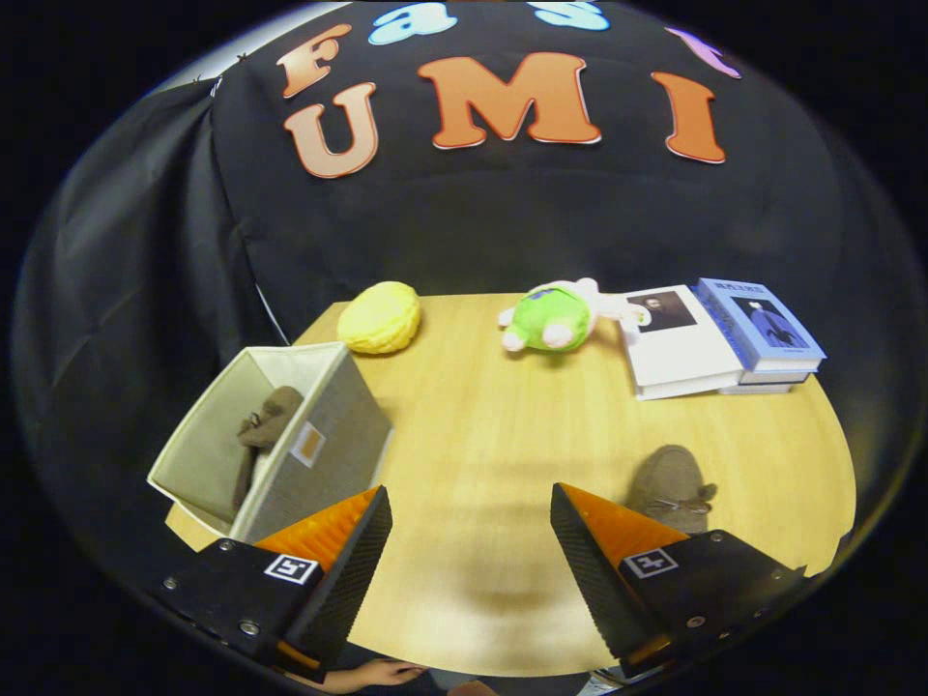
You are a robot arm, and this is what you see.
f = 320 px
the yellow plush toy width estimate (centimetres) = 14.4
